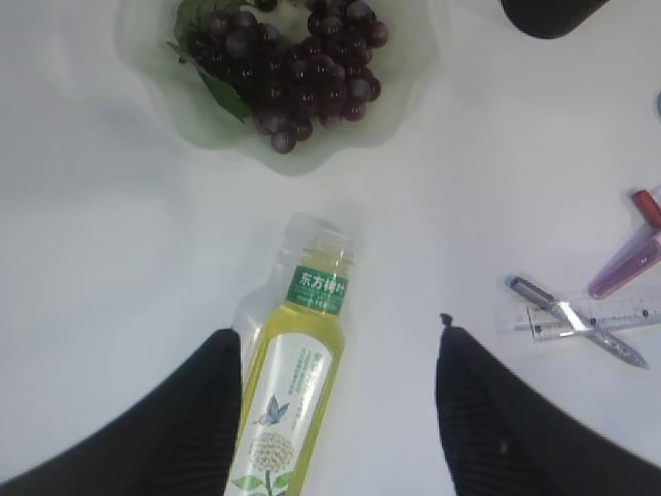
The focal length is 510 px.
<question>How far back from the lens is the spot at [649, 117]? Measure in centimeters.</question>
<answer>44.4 cm.</answer>
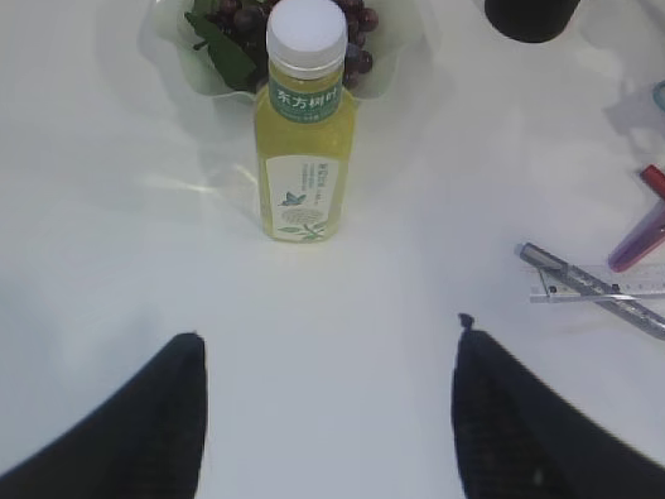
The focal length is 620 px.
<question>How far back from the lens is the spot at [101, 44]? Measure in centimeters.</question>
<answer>53.9 cm.</answer>
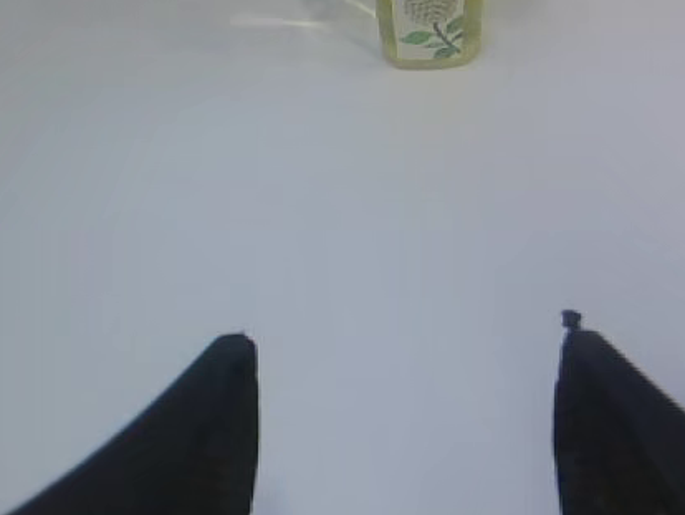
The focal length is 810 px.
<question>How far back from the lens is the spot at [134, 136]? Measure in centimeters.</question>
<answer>46.8 cm.</answer>
